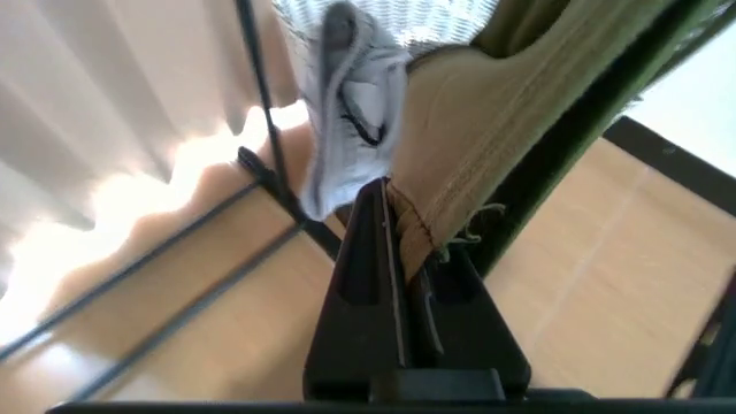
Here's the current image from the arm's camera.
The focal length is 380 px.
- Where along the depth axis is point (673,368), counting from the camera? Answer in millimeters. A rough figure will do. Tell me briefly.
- Close to 760 mm.
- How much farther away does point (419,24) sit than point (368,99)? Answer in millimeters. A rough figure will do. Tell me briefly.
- Looks like 258 mm.
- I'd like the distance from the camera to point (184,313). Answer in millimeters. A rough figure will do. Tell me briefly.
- Maybe 749 mm.
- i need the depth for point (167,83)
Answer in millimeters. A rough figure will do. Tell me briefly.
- Maybe 738 mm.
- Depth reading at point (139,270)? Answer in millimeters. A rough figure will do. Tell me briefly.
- 784 mm or so.
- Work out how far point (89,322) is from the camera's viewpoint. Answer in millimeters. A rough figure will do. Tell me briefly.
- 728 mm or so.
